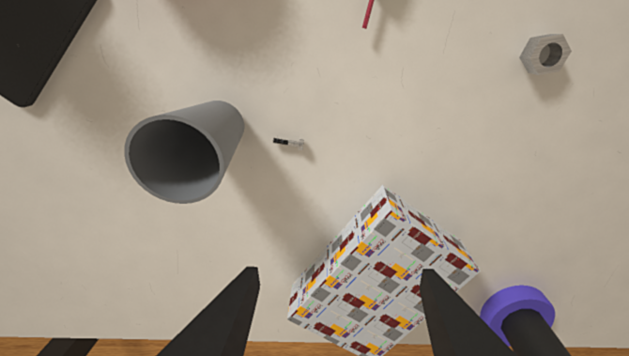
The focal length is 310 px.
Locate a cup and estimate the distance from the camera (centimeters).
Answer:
(184, 150), 28.3 centimeters

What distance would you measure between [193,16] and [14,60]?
0.161 meters

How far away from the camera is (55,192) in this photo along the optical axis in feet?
1.159

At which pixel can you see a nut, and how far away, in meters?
(553, 58), 0.258 meters

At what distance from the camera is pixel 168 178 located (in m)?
0.253

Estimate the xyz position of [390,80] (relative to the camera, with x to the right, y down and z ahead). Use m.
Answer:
(0.073, -0.094, 0.283)

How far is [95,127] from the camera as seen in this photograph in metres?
0.319

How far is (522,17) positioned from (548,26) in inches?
1.08

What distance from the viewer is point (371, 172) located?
326 millimetres

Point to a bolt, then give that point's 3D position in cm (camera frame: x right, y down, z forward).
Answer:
[289, 143], at (-2.3, -3.6, 30.7)

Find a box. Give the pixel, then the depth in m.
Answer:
(376, 276), 0.319 m

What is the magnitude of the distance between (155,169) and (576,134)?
1.309 feet

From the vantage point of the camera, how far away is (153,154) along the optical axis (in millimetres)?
249

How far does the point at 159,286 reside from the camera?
0.407 meters

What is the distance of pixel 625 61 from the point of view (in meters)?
0.262

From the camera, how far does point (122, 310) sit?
0.426 m

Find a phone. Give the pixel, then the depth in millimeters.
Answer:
(23, 17), 271 millimeters

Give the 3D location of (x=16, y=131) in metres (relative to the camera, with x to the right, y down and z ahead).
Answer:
(-0.287, -0.048, 0.325)

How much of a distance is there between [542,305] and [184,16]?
50.9 centimetres
